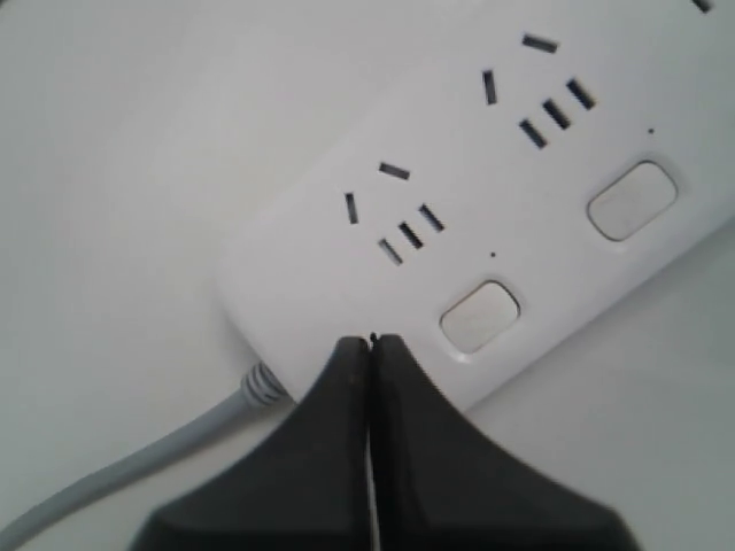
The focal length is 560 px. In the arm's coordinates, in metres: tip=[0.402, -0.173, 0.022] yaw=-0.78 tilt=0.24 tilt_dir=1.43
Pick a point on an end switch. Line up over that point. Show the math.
End switch: pixel (480, 317)
Where the gripper would land: (391, 340)
Offset right in the picture: about 0.023 m
Offset up in the picture: about 0.015 m
Picture right, in the arm's axes = (cos(yaw), sin(yaw)) = (cos(-0.78), sin(-0.78)) = (0.711, -0.703)
Picture up, in the arm's axes = (-sin(yaw), cos(yaw)) = (0.703, 0.711)
Move = offset right * picture right + offset up * picture up = 0.023 * (0.711, -0.703) + 0.015 * (0.703, 0.711) = (0.027, -0.006) m
Goal = tip + move = (0.402, -0.173) + (0.027, -0.006) = (0.429, -0.179) m
Length of the move = sqrt(0.027^2 + (-0.006)^2) = 0.028 m
Lined up before moving (within 0.02 m)? 0.028 >= 0.02, so no
